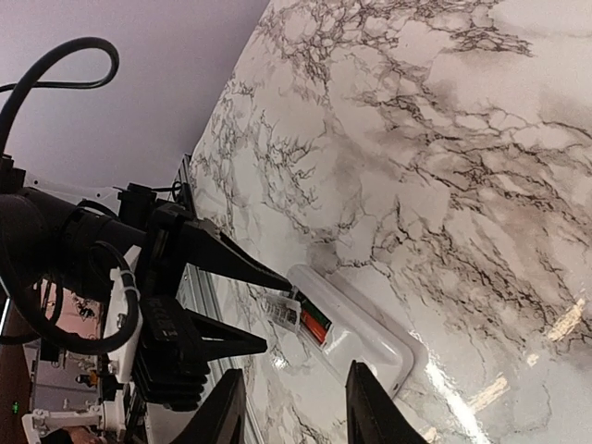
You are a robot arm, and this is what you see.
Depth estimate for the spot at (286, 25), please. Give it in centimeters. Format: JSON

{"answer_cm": 43.2}

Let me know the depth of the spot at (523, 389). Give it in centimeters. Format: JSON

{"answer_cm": 11.1}

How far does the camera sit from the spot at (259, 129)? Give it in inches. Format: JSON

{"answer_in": 16.4}

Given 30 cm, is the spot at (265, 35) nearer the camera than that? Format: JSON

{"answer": false}

